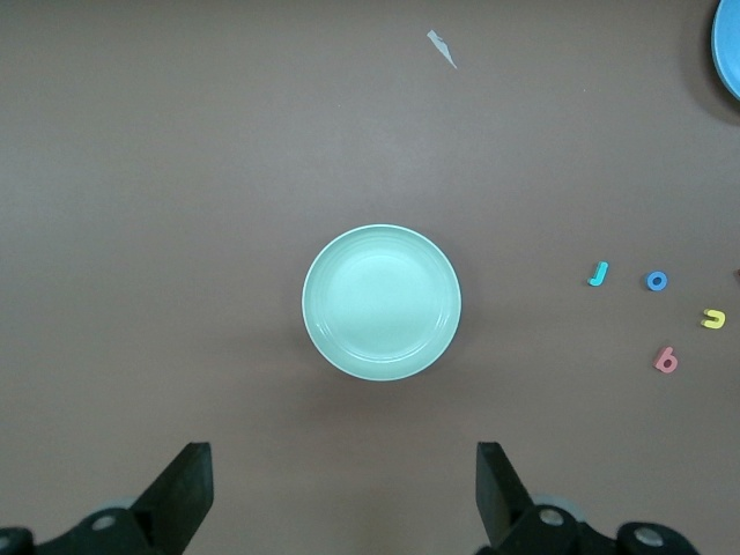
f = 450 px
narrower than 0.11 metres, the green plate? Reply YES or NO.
NO

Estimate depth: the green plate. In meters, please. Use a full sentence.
Along the camera's viewing axis, the green plate is 0.577 metres out.

